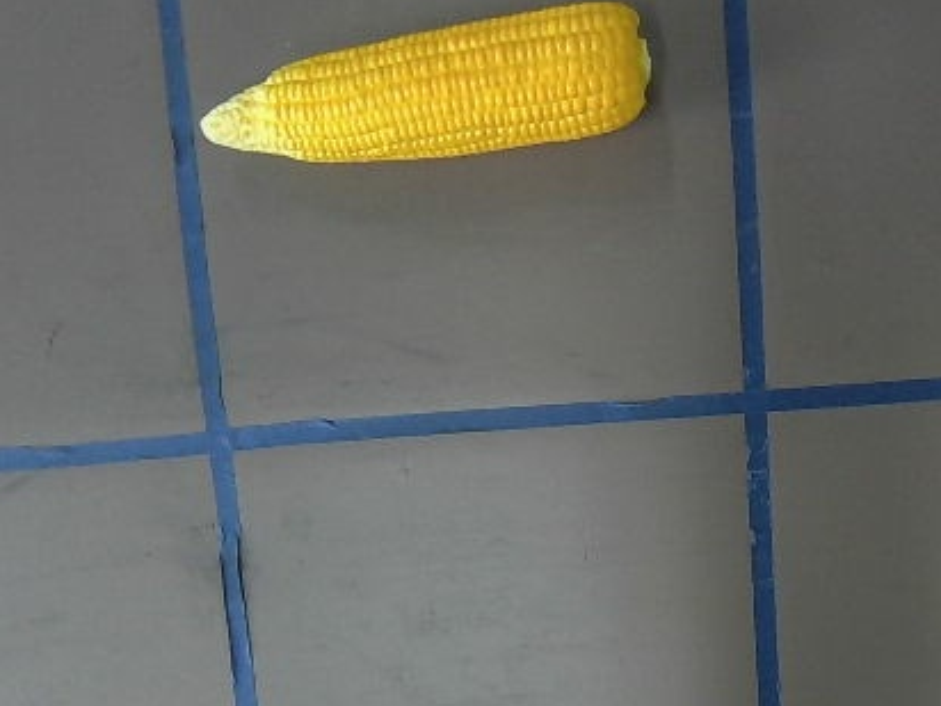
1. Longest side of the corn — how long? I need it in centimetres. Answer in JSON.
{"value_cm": 18.2}
